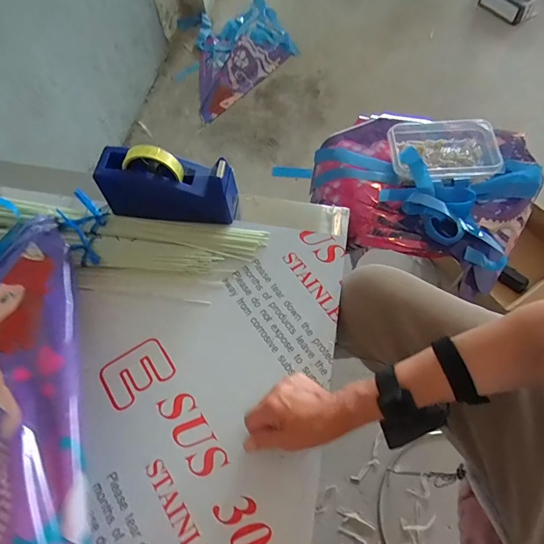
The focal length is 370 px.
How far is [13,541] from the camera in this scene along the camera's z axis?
1.049ft

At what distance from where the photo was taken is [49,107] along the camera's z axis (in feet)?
3.285

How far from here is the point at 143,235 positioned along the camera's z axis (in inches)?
24.34

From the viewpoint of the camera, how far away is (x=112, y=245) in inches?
23.89

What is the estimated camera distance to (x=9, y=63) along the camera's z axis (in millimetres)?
878

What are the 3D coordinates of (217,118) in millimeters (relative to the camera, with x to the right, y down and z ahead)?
(-203, -573, 1413)

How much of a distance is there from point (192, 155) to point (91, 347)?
98.8 cm

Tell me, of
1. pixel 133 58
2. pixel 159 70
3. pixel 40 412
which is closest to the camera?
pixel 40 412

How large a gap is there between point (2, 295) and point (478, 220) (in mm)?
724

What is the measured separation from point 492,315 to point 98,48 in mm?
1276

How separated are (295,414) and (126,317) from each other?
29.5 centimetres

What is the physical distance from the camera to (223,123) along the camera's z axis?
1.416 m

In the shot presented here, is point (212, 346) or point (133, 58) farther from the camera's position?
point (133, 58)

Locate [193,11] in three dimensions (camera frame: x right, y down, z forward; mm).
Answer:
(-323, -1071, 1565)

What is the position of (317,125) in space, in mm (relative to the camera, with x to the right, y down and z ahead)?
(168, -544, 1398)

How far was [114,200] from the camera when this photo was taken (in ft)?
1.970

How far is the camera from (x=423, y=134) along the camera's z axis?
0.679m

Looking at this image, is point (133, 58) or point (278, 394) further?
point (133, 58)

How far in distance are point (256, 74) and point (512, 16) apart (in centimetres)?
111.7

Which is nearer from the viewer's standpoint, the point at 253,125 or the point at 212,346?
the point at 212,346

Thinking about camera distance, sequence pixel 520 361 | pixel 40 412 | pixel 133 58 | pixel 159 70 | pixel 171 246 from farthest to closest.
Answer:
pixel 159 70 → pixel 133 58 → pixel 171 246 → pixel 40 412 → pixel 520 361

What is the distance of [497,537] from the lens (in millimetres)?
423

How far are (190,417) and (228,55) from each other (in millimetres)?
1471
